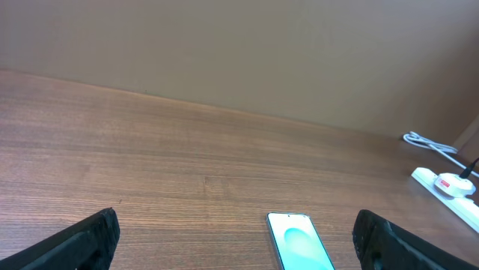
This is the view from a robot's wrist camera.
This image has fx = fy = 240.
Checking alignment with the phone: does the arm go left or right?
a: right
b: left
Answer: a: right
How deep is the phone relative to the fingertips, in the gripper's pointing direction?
a: 13.5 centimeters
b: 19.1 centimeters
c: 9.6 centimeters
d: 27.1 centimeters
Answer: a: 13.5 centimeters
